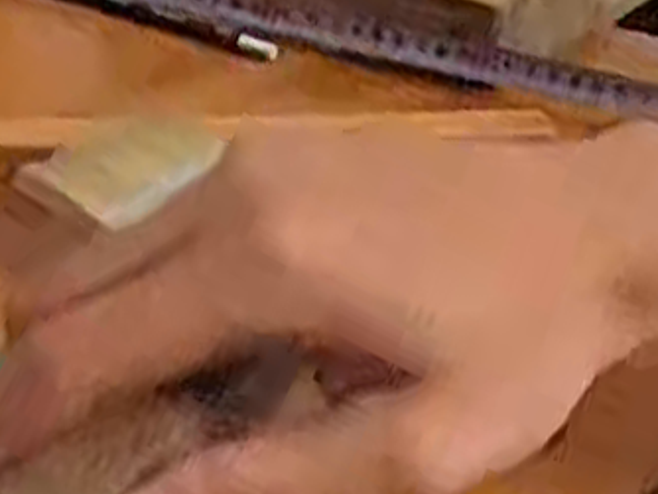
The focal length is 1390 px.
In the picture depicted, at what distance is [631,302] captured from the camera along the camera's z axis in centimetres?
29.5

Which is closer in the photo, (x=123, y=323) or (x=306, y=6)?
(x=123, y=323)

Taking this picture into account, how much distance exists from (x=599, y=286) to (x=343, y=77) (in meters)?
0.320

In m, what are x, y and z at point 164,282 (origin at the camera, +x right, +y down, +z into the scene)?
(-0.031, 0.007, 0.268)

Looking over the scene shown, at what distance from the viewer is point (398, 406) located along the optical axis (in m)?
0.269

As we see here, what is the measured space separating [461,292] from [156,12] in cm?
36.2

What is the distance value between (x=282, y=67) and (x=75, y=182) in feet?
0.542

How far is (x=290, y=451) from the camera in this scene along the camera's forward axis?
26.7 cm

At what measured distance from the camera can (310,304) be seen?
0.266 meters

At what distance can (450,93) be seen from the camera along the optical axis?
0.577 m

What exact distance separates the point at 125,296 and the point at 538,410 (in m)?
0.086

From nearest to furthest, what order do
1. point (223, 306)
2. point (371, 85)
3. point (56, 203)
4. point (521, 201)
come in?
point (223, 306) → point (521, 201) → point (56, 203) → point (371, 85)

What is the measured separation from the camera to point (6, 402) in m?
0.267

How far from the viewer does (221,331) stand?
0.262m

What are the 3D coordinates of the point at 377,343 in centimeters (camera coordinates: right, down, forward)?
(0.9, 1.9, 26.9)

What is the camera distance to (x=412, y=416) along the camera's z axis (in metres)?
0.269

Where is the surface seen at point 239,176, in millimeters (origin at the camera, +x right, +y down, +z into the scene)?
(-18, -14, 283)

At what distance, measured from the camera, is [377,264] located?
0.278 m

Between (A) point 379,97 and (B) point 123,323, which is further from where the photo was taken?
(A) point 379,97

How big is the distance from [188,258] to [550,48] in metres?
0.336

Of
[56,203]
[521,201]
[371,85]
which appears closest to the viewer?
[521,201]

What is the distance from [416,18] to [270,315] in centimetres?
34.2

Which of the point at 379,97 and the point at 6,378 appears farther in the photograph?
the point at 379,97
